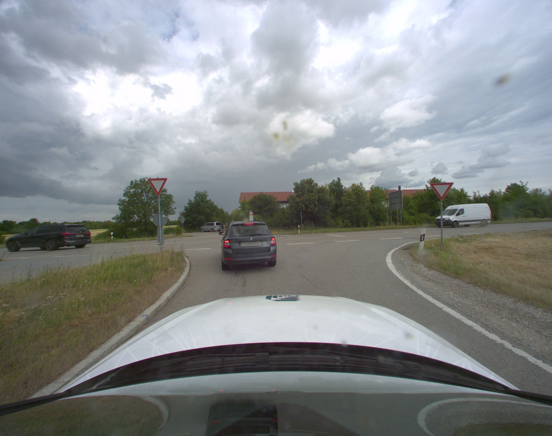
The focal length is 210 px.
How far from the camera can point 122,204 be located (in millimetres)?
29333

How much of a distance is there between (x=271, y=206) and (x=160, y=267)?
3218 centimetres

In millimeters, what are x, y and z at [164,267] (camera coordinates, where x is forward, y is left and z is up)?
(5762, 3222, -1399)

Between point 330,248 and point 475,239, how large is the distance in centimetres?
772

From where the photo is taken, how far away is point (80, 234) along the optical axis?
1452 cm

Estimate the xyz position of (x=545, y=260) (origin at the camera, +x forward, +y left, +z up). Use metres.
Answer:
(6.33, -8.12, -1.33)

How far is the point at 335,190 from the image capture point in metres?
41.2

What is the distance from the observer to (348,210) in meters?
34.7

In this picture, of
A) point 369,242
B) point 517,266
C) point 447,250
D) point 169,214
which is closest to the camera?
point 517,266

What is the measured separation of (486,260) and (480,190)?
47.8 meters

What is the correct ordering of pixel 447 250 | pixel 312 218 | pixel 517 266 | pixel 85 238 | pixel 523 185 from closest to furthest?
pixel 517 266 → pixel 447 250 → pixel 85 238 → pixel 312 218 → pixel 523 185

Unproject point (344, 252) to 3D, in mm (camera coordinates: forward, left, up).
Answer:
(8653, -2708, -1466)

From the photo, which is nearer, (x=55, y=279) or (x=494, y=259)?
(x=55, y=279)

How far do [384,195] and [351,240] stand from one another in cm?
3201

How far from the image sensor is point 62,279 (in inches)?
187

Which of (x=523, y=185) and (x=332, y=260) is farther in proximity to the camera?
(x=523, y=185)

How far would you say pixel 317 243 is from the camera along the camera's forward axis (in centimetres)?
1173

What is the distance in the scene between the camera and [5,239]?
86.9ft

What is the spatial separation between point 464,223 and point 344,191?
20.4m

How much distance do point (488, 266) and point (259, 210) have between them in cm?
3438

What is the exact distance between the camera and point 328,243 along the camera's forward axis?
1184 cm

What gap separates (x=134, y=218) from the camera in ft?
93.8

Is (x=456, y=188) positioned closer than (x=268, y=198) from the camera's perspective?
No
